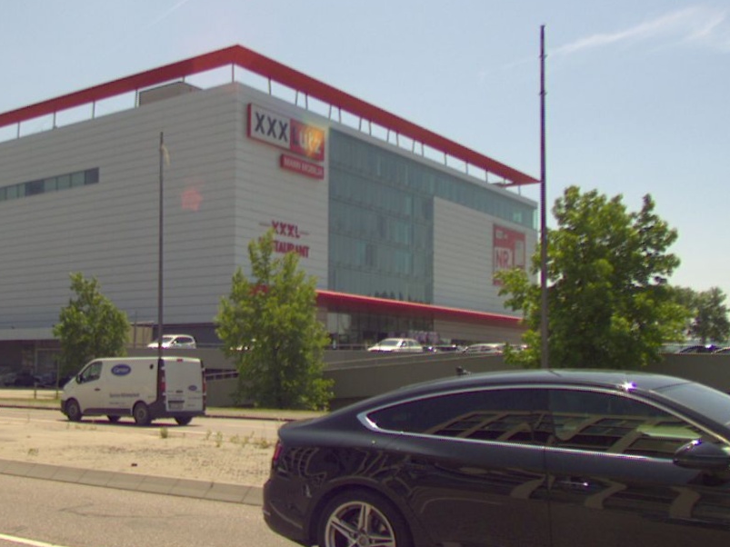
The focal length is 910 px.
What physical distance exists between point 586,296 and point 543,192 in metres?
4.26

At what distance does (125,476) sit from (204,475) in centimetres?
94

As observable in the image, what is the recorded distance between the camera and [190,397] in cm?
2389

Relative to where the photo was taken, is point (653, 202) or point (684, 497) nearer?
point (684, 497)

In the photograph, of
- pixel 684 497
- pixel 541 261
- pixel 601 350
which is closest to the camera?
pixel 684 497

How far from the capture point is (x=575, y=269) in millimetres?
32106

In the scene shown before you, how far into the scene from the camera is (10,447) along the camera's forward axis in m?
13.7

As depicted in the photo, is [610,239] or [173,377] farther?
[610,239]

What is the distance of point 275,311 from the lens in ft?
125

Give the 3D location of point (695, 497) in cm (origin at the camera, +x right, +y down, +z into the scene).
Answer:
(154, 106, 480)

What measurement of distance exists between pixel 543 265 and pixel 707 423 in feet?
78.5

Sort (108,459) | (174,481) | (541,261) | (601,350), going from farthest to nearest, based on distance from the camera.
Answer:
(541,261)
(601,350)
(108,459)
(174,481)

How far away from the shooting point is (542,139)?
29.2 m

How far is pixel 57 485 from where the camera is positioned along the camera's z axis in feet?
34.0

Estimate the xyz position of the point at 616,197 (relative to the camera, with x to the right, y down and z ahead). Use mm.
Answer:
(8049, -2368, 33380)

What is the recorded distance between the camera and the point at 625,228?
33.2 meters

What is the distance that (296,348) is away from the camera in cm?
3827

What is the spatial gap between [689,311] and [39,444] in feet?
78.3

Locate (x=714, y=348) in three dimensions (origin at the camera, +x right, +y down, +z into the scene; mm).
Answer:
(11427, 2588, 34279)

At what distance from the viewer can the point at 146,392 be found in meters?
24.5

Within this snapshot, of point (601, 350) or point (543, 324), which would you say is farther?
point (601, 350)

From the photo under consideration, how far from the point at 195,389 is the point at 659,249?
640 inches

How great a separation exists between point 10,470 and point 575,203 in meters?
25.7
